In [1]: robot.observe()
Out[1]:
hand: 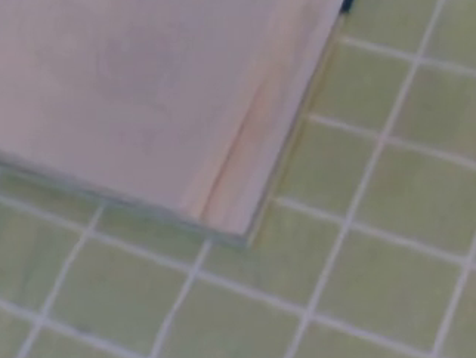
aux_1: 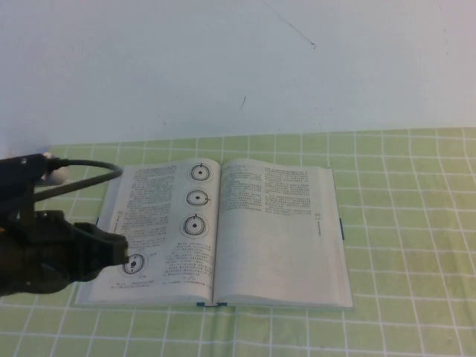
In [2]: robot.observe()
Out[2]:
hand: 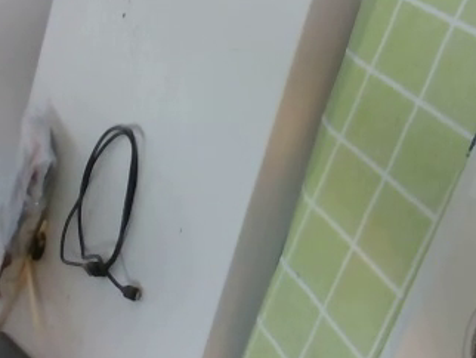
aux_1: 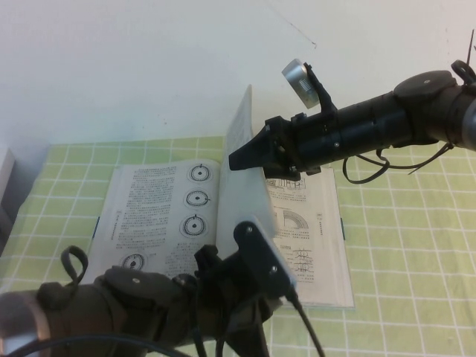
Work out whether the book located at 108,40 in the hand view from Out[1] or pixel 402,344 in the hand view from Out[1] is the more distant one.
The book located at 108,40 in the hand view from Out[1], by depth.

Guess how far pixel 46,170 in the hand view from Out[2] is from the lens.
933 mm, roughly.

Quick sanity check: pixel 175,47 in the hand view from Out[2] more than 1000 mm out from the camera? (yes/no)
No

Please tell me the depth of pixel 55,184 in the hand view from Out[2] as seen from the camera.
It's about 946 mm away.

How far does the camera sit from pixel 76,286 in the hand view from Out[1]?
Its depth is about 357 mm.

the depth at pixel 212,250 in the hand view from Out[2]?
It's roughly 607 mm from the lens.

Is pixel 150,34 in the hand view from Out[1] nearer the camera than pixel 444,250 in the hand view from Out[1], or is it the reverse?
I'd say pixel 444,250 in the hand view from Out[1].

